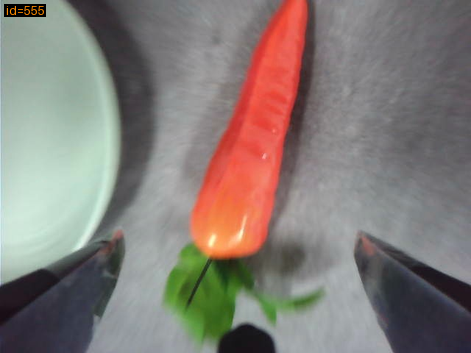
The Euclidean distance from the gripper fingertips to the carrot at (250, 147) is 2.1 inches.
